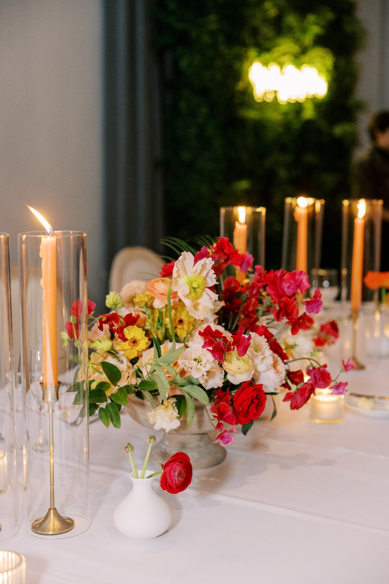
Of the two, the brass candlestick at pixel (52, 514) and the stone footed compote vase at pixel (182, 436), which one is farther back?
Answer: stone footed compote vase
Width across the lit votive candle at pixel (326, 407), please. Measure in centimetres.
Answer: 7.6
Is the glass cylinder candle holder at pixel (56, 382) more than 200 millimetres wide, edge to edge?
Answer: Nope
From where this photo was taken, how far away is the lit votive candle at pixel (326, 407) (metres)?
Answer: 1.745
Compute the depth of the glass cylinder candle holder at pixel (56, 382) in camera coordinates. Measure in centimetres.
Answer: 122.9
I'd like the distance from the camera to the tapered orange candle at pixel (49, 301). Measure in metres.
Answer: 1.193
